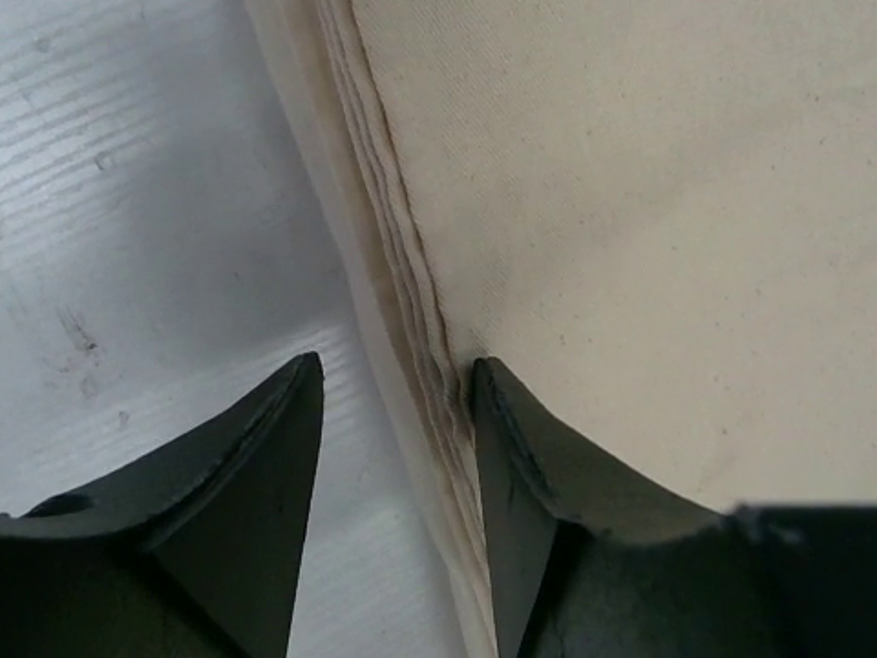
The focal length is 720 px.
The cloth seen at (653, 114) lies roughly 3.8 inches from the fingertips.
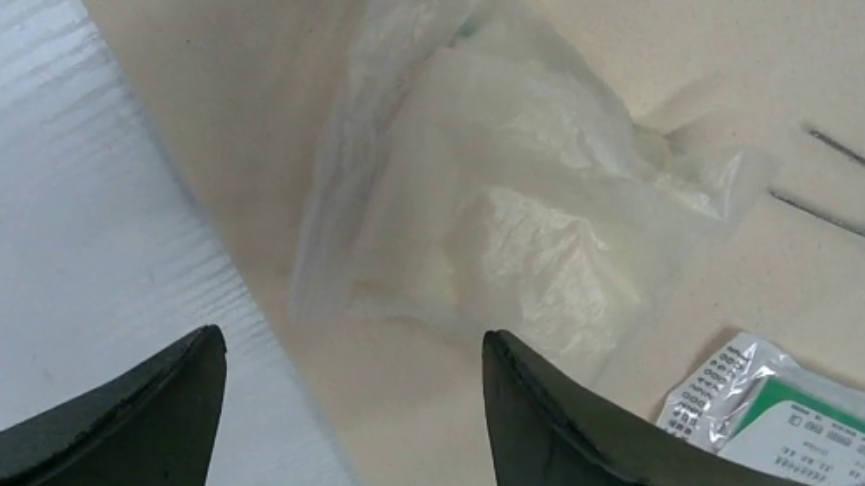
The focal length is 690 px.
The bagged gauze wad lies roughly 2.7 inches from the fingertips.
